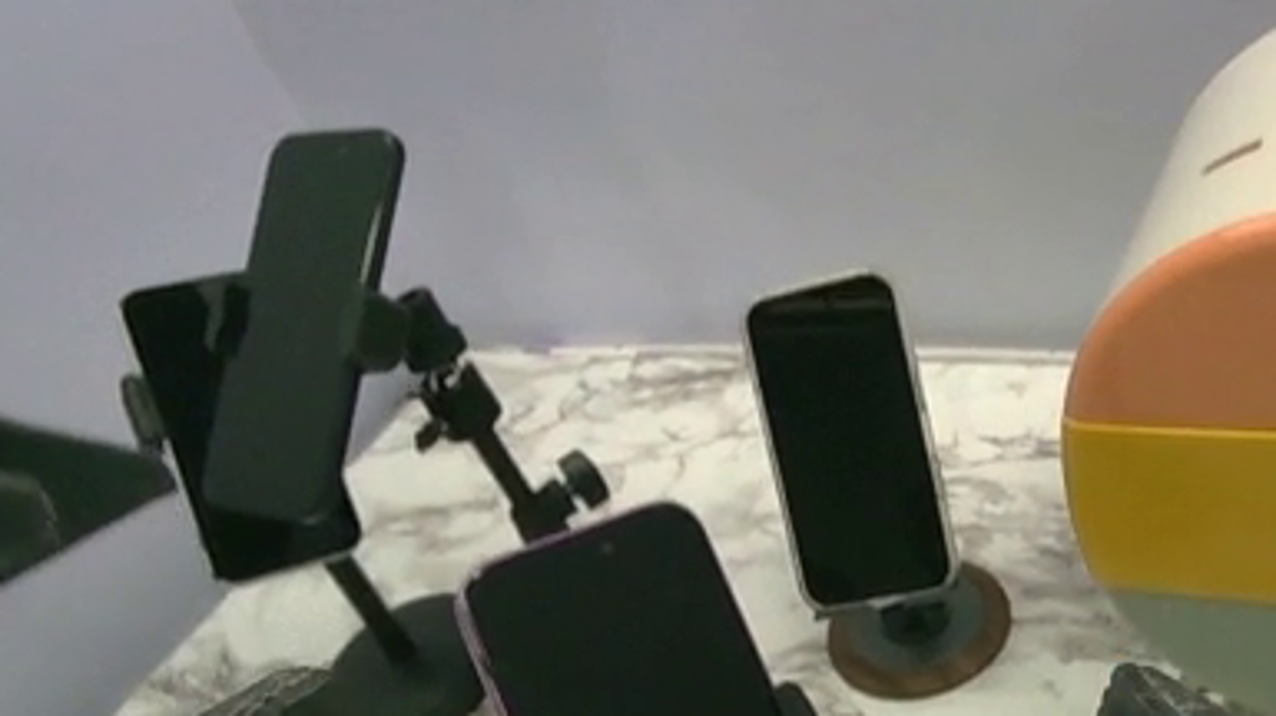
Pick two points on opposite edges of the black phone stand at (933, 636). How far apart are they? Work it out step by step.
True size: about 9.1 cm
Edges: (839, 672), (1009, 608)
Size in pixels = sqrt((1009 - 839)^2 + (672 - 608)^2) = 182 px
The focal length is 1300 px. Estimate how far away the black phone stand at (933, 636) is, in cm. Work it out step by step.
Distance = focal length * true size / size in pixels = 1300 * 9.1 / 182 = 65.0 cm
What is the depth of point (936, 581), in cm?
59.1
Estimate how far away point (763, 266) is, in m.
0.879
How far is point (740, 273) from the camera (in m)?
0.891
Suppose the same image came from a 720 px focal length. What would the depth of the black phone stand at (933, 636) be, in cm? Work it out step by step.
Distance = focal length * true size / size in pixels = 720 * 9.1 / 182 = 36.0 cm
